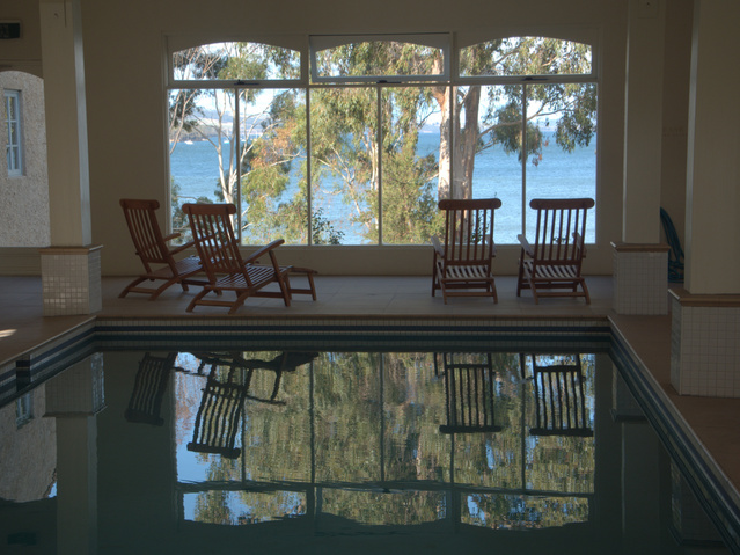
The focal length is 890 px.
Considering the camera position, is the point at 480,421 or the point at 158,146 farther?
the point at 158,146

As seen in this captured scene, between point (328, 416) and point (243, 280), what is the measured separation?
2.91 meters

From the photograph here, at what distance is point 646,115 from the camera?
7.79 metres

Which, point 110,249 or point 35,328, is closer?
point 35,328

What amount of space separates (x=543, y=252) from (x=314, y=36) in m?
3.96

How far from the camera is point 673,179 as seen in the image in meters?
10.2

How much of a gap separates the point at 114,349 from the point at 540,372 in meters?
3.61

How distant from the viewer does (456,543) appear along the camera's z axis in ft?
12.6

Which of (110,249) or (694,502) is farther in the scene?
(110,249)

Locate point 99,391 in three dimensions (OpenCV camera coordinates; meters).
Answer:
(-1.93, 0.81, 6.36)

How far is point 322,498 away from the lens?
4.32 meters

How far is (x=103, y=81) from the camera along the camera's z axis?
1062 centimetres

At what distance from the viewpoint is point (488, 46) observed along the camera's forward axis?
33.9 ft

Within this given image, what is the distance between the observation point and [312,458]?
489 centimetres

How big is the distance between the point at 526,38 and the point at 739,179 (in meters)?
5.59

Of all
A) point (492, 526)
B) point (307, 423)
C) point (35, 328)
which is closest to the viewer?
point (492, 526)

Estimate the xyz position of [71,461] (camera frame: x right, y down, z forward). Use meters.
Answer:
(-1.63, 1.01, 4.89)

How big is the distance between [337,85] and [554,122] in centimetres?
258

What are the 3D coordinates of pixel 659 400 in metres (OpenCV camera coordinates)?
(1.80, 0.76, 5.56)

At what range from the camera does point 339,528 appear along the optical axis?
397 centimetres

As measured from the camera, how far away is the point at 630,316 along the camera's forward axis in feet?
25.6

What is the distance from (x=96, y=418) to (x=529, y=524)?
2981mm

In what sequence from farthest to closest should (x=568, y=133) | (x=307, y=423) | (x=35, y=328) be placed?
(x=568, y=133)
(x=35, y=328)
(x=307, y=423)
